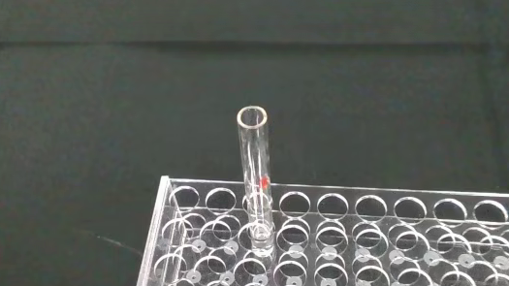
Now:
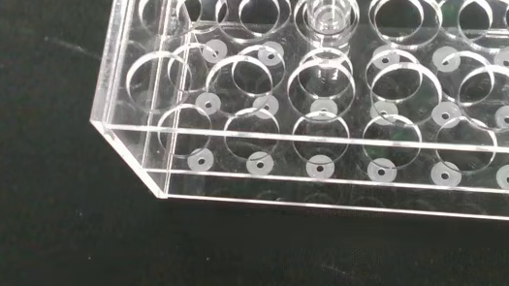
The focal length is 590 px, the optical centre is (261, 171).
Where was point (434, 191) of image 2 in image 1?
out of view
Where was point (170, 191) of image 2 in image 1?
out of view
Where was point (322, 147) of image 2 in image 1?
out of view
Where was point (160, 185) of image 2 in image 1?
out of view
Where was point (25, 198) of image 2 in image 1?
out of view
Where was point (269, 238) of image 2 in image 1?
out of view
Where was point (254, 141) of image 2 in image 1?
out of view
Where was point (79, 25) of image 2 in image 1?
[119, 229]
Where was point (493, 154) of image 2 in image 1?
out of view
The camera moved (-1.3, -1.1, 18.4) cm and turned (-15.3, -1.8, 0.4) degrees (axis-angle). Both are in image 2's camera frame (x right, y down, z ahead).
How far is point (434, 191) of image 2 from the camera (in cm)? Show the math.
Same point in image 1: out of view, so can't triangulate
Depth by eye ≈ 22.9 cm
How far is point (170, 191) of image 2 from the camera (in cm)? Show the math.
Same point in image 1: out of view, so can't triangulate
Depth by eye ≈ 23.7 cm
